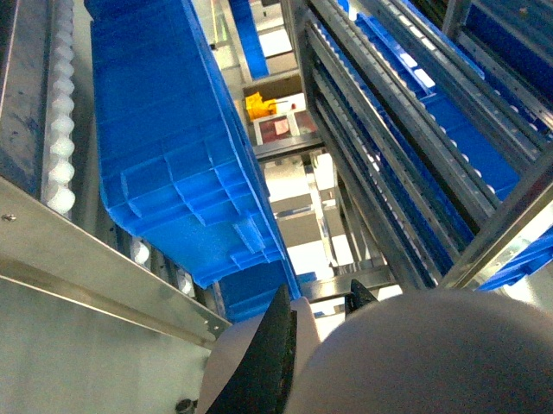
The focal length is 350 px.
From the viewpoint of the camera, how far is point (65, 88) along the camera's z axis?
45.8 centimetres

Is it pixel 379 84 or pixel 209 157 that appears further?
pixel 379 84

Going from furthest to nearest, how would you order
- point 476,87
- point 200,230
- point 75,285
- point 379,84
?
1. point 379,84
2. point 476,87
3. point 200,230
4. point 75,285

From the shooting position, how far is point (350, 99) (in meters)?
0.923

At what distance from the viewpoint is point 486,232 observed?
531mm

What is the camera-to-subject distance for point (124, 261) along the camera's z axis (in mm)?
352

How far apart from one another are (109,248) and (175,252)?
145 mm

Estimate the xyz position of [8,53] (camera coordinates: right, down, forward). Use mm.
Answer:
(-273, -160, 340)

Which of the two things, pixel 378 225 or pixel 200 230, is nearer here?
pixel 200 230

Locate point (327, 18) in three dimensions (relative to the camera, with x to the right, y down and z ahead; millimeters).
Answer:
(107, -498, 874)

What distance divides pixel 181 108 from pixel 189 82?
0.053 meters

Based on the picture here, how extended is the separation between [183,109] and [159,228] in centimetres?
14.6

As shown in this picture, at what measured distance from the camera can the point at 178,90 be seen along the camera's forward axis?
0.440 meters

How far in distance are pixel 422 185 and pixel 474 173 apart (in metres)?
0.167

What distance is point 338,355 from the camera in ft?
0.222

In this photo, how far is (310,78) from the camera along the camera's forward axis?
115.0cm

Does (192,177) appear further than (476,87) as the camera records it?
No

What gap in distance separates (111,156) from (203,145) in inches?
4.12

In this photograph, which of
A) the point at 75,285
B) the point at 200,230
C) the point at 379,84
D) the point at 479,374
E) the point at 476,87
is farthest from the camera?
the point at 379,84

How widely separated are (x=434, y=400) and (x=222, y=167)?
13.52 inches

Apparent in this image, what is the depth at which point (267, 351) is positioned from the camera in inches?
3.07

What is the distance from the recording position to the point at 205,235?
0.463 m

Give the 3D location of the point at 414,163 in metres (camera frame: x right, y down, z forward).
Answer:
(0.266, -0.107, 0.718)
